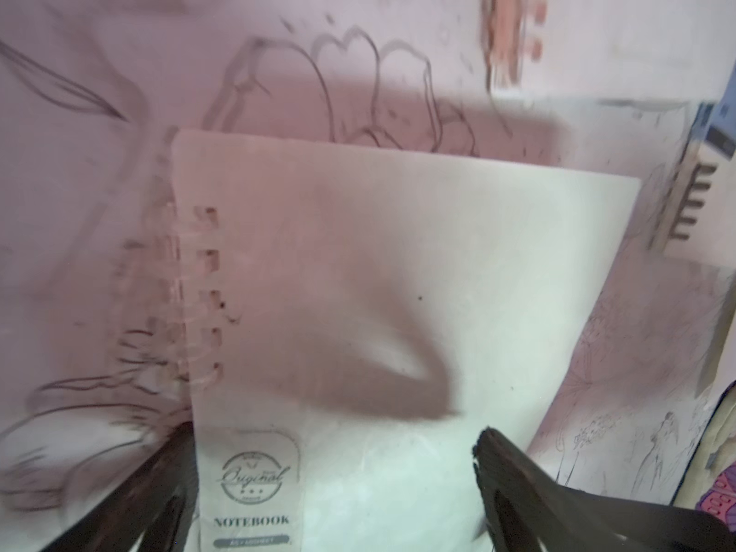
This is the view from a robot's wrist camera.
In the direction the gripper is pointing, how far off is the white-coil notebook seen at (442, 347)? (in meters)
0.025 meters

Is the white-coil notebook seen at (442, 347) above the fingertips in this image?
yes

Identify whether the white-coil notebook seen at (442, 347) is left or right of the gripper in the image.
right

